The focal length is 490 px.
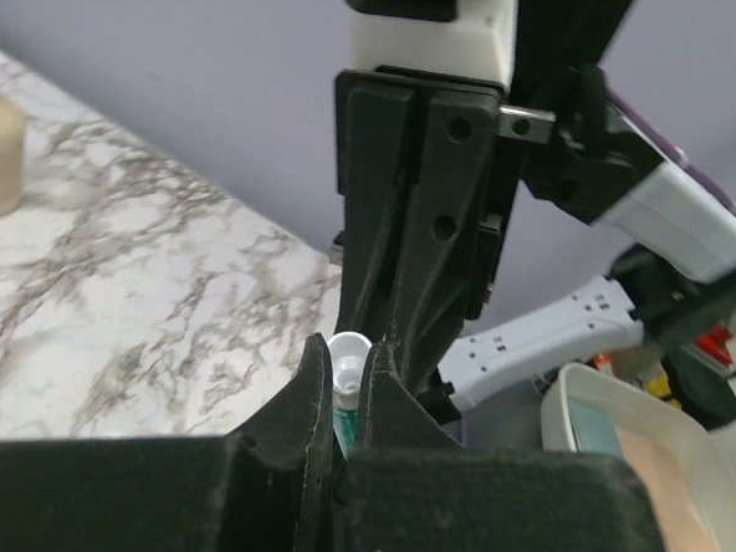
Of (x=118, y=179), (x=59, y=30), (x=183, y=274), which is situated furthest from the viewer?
(x=59, y=30)

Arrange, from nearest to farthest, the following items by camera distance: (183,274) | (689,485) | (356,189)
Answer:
1. (356,189)
2. (183,274)
3. (689,485)

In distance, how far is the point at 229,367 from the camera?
22.00 inches

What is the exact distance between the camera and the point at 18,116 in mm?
495

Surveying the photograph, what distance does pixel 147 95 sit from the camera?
2.477ft

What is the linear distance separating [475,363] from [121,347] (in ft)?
1.206

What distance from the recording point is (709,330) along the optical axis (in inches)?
17.47

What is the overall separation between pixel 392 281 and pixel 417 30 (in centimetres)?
8.8

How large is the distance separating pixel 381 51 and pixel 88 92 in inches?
30.54

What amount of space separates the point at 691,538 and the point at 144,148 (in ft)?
3.317

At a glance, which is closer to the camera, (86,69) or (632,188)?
(632,188)

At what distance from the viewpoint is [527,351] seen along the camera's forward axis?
1.545ft

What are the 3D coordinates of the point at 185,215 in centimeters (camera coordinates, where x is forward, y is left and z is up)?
(68.4, 25.4, 8.4)

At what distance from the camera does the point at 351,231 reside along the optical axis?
179 millimetres

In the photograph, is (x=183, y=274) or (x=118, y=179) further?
(x=118, y=179)

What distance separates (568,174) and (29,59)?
86.7 cm

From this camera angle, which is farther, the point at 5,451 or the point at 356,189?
the point at 356,189

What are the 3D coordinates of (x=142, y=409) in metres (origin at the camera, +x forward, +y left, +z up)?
(0.478, 0.223, -0.132)

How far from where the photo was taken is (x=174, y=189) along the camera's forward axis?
709mm

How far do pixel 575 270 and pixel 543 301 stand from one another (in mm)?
73

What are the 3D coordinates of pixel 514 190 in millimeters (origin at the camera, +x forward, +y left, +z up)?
(200, -60, 35)

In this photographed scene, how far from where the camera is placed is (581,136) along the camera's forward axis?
258 mm

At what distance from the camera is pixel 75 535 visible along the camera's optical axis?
30mm
